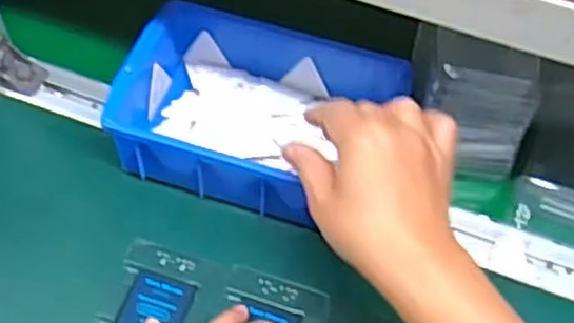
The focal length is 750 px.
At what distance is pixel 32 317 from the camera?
0.512 m

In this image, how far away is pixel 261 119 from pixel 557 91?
23.3 cm

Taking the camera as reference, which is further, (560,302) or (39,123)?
(39,123)

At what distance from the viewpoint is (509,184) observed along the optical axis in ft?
1.910

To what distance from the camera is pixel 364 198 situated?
1.347 feet

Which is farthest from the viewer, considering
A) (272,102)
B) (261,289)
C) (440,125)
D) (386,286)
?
(272,102)

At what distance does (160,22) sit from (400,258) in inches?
11.40

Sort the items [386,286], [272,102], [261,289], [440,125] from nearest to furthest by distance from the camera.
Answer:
[386,286] < [440,125] < [261,289] < [272,102]

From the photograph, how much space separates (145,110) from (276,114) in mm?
104

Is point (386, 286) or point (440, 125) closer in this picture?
point (386, 286)

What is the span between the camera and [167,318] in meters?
0.512

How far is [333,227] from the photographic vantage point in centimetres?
41.9

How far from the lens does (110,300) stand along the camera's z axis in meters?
0.517

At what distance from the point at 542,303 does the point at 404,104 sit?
0.188m

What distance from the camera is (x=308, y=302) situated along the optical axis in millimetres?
520

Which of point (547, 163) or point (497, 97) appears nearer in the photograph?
point (497, 97)

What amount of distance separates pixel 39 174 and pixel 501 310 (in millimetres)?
373

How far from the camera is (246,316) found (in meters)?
0.505

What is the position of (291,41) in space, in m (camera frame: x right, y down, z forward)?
(0.003, -0.096, 0.612)

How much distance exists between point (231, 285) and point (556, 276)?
0.235m

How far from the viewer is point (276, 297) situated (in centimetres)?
52.0

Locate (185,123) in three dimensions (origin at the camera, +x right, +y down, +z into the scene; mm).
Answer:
(-77, -29, 573)

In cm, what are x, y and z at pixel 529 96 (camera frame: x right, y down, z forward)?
(16.9, -4.5, 53.6)
